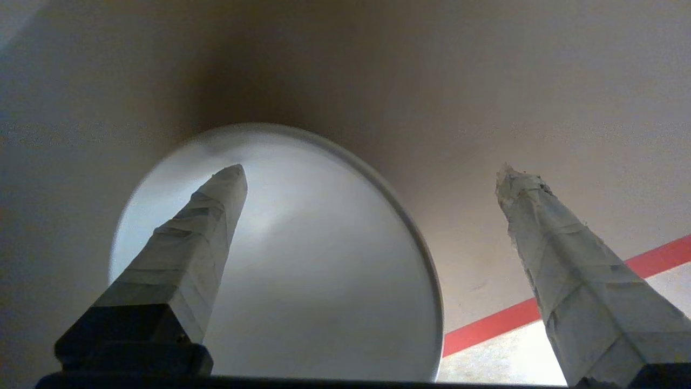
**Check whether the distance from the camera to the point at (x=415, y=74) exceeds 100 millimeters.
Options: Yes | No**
Yes

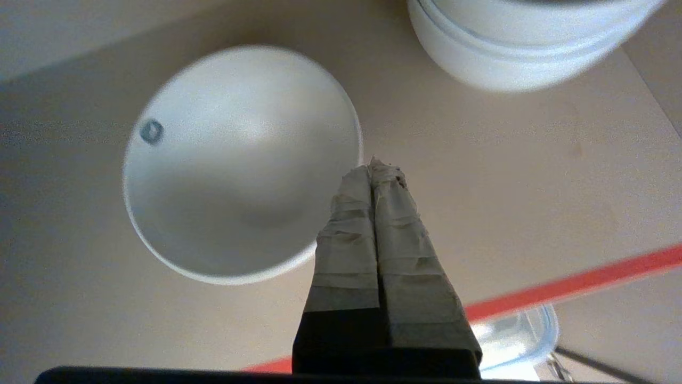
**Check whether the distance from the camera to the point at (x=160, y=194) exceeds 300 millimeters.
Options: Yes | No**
No

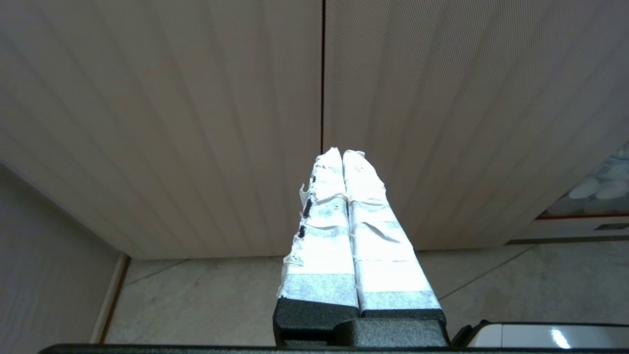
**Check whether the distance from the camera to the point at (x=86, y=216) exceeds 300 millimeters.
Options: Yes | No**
Yes

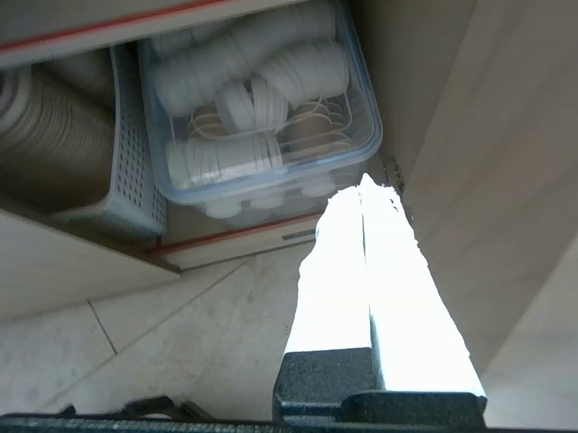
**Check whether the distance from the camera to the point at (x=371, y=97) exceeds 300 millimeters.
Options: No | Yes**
Yes

